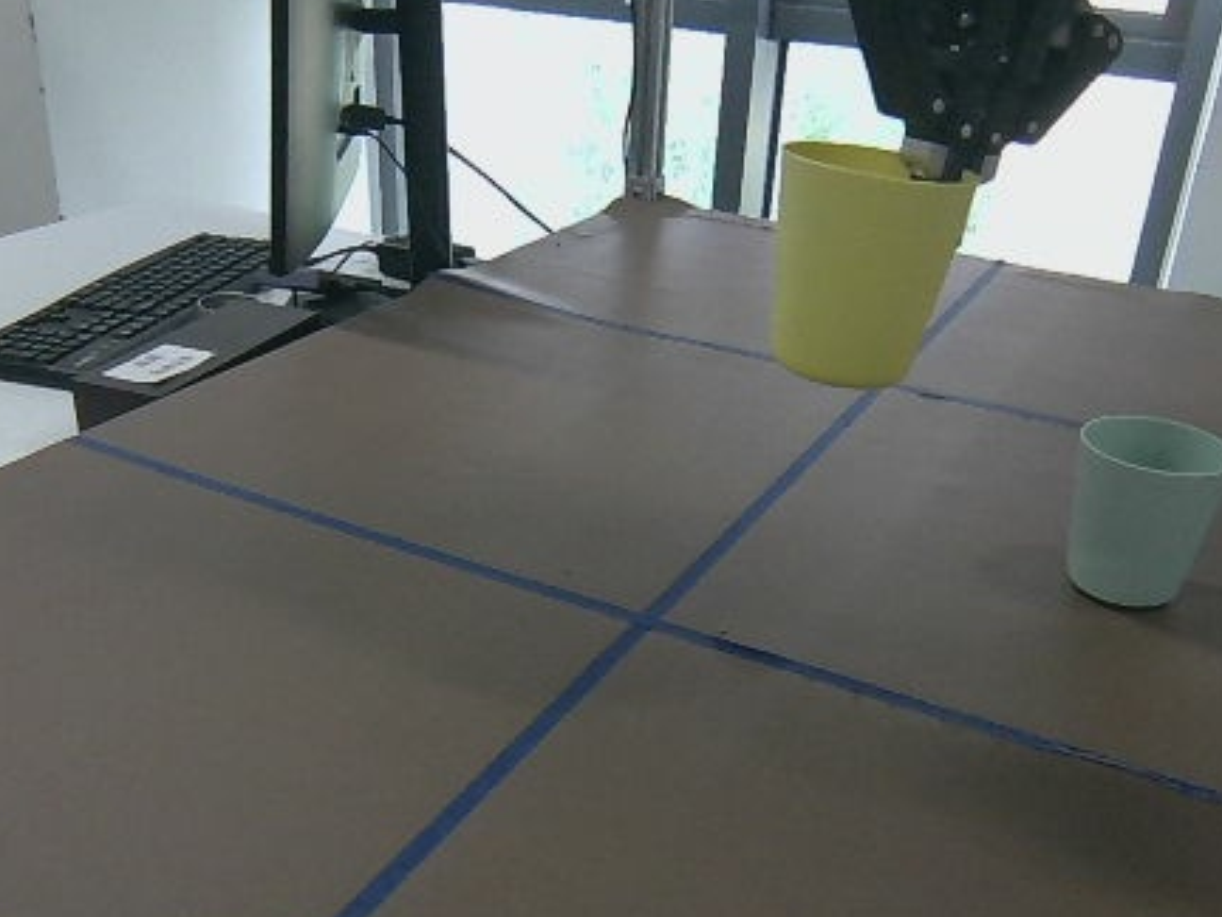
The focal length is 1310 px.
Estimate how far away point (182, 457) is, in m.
0.794
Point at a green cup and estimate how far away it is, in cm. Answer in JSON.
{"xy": [1155, 474], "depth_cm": 65.0}
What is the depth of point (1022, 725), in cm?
59.8
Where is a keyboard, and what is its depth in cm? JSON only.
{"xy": [111, 318], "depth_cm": 120.0}
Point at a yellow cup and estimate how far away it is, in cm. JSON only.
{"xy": [866, 233], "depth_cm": 53.5}
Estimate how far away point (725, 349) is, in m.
1.010
